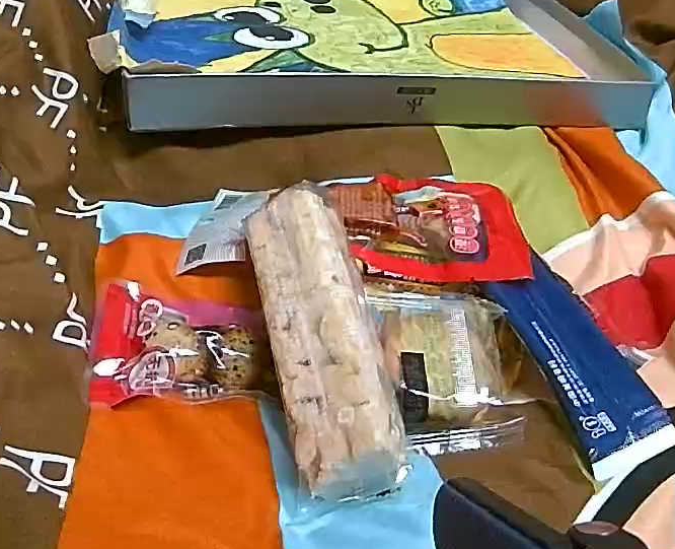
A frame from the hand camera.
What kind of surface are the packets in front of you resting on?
Multicoloured patterned fabric

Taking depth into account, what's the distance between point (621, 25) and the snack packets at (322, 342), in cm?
41 cm.

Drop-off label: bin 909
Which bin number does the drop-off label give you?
The drop-off label gives bin 909.

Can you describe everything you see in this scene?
Several wrapped snacks lie in a loose pile on colourful patchwork fabric, with a long pale bar in clear wrapping on top and red, blue and clear packets around it. Behind them is a shallow grey box with a cartoon-like drawing in yellow, green and blue. Part of a dark object shows at the bottom right edge.

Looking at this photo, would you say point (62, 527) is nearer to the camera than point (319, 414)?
Yes.

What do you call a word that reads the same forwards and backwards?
A palindrome

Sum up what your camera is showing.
It shows a small pile of packaged snacks on colourful fabric, in front of a shallow box with a bright cartoon drawing.

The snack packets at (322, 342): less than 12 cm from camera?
No.

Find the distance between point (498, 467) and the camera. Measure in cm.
27 cm.

